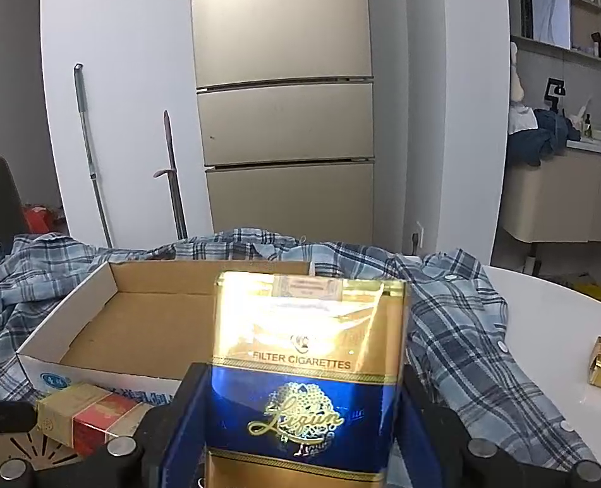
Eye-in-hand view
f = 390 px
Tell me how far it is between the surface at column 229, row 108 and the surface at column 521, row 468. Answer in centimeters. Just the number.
115.9
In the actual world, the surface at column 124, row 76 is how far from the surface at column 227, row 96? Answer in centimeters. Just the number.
77.8
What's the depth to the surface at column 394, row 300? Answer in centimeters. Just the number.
9.4
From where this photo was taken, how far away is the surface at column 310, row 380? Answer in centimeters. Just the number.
9.4
